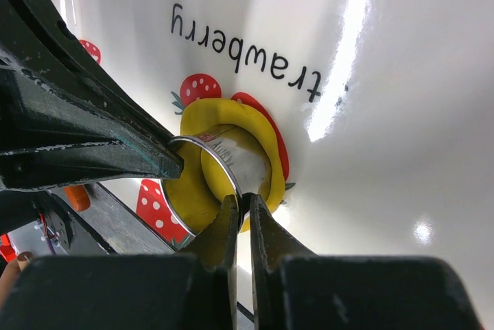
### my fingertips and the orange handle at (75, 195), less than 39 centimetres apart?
yes

